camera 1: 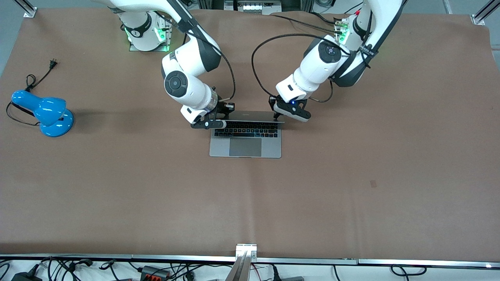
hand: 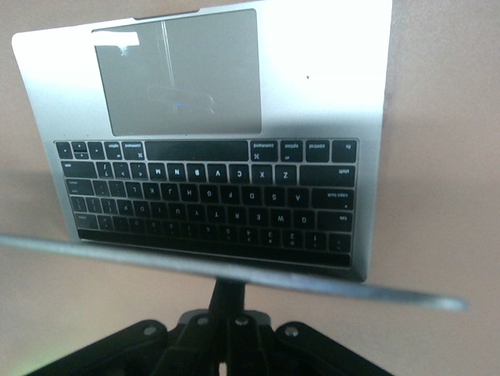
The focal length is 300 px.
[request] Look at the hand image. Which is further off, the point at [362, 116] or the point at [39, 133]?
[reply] The point at [39, 133].
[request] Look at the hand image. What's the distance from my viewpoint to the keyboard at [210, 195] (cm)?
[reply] 25.8 cm.
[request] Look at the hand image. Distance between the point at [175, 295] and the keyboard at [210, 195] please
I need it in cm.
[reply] 13.0 cm.
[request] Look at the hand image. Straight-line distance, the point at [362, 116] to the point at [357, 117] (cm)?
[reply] 0.3 cm.
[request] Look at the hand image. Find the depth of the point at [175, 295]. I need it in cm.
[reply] 31.7 cm.
